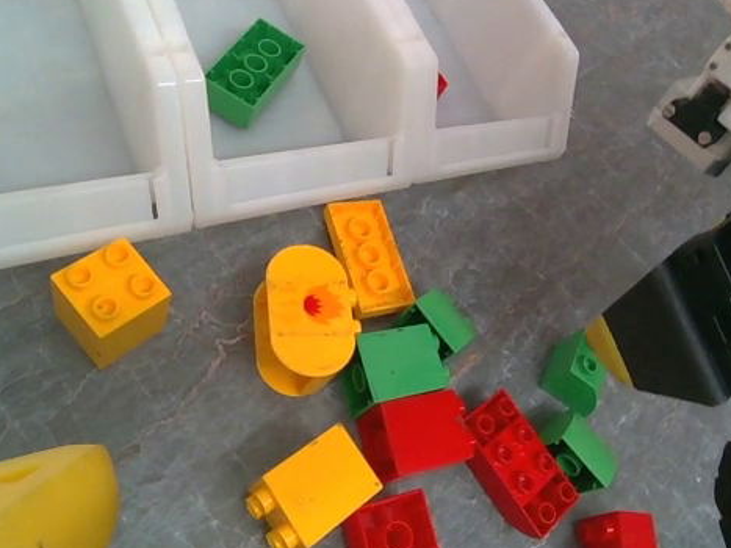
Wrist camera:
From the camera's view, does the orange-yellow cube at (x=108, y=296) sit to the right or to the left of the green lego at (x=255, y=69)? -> left
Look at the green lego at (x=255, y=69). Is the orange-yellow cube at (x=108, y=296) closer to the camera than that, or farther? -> closer
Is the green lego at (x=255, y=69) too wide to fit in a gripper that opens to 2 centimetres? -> Yep
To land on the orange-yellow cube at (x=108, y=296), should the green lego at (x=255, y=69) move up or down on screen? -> down
